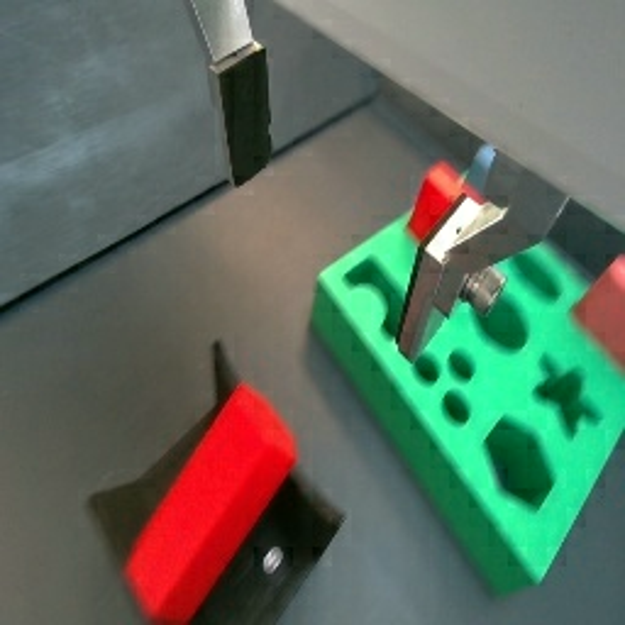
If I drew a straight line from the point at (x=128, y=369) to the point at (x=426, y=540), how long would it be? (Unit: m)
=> roughly 0.263 meters
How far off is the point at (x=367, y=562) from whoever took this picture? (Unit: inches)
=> I'd estimate 11.0 inches.
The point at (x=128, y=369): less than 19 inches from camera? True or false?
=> true
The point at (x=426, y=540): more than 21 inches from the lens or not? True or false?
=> false
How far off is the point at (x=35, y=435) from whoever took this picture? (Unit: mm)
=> Somewhere near 284 millimeters.
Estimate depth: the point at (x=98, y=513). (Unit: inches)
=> It's 9.2 inches away.
